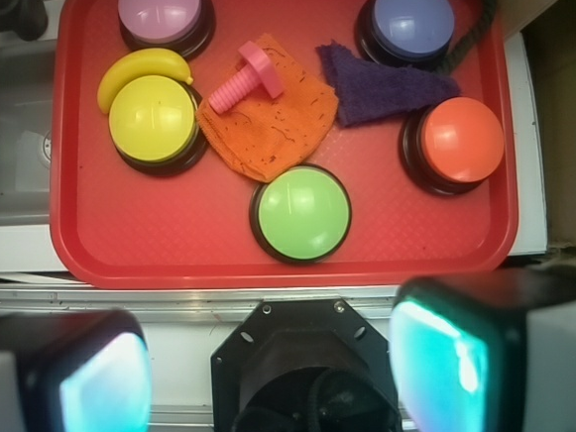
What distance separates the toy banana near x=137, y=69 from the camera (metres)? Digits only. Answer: 0.255
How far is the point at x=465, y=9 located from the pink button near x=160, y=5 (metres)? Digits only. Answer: 0.285
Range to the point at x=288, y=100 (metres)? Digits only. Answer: 0.279
